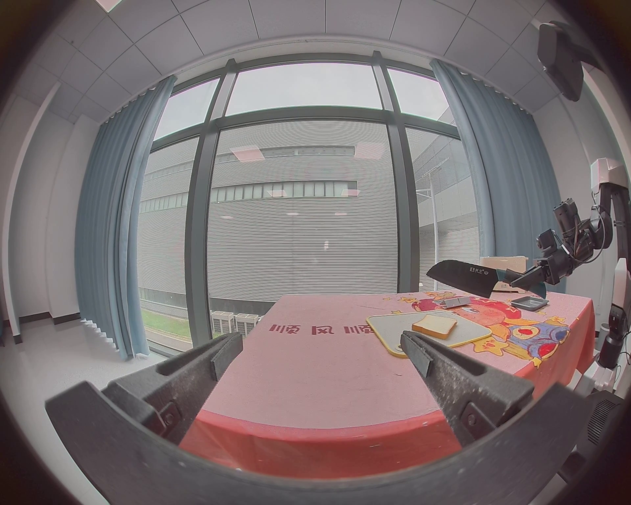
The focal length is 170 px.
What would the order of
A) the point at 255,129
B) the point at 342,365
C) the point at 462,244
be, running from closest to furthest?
the point at 342,365 → the point at 462,244 → the point at 255,129

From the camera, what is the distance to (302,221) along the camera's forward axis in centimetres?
115.5

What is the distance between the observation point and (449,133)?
1.089 metres

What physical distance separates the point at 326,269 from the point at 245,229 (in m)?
0.634

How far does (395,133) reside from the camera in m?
1.030

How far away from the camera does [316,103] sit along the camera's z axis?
114.7cm

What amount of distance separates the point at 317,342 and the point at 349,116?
1.488m

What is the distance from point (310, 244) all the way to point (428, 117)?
153.2 centimetres

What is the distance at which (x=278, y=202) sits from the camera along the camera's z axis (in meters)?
1.159

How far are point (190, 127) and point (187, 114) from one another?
30.6 cm

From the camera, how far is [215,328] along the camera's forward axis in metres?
1.163

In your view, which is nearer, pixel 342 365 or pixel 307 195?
pixel 342 365

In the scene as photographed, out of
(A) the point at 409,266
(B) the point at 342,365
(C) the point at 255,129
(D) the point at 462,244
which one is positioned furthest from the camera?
(C) the point at 255,129

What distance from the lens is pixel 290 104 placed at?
115.2 cm

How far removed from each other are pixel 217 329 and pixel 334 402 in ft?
4.466

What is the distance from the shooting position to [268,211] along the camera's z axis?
1.161 meters

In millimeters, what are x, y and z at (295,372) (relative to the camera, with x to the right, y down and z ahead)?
(-32, 177, 219)

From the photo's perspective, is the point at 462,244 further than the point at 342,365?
Yes

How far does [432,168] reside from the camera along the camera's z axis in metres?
1.114

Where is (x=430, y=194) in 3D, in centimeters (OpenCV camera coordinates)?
(85.1, -42.7, 110.5)

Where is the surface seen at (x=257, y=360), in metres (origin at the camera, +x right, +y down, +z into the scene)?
(-0.097, 0.177, 0.241)

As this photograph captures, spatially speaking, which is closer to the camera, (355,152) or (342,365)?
(342,365)

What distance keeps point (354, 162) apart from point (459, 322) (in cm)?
116.9
